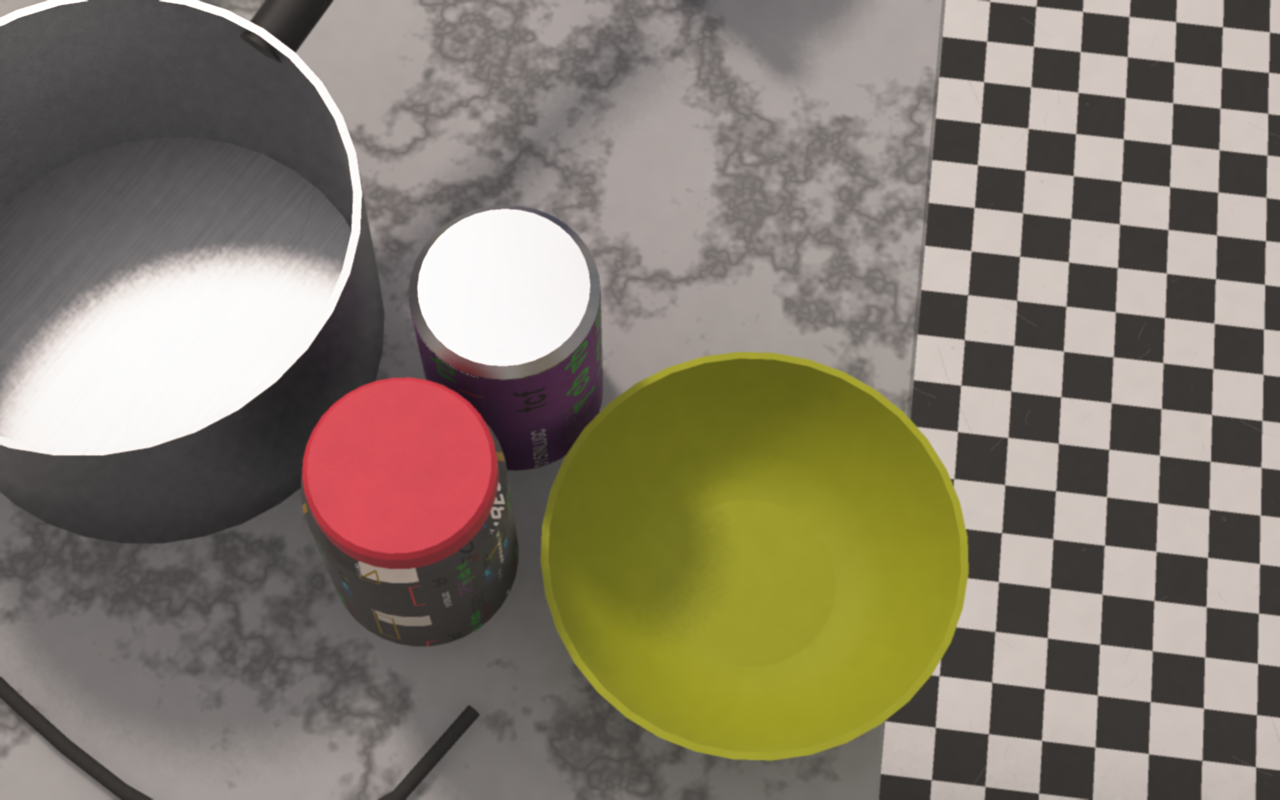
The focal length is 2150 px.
From the image, the width of the can at (513, 327) is estimated at 71 millimeters.
Measured point to point, the can at (513, 327) and the bowl at (754, 556) are 155 millimeters apart.
The bowl at (754, 556) is approximately 168 millimeters in width.
To fit around the jar at (411, 511), the fingers should spread 76 millimeters.
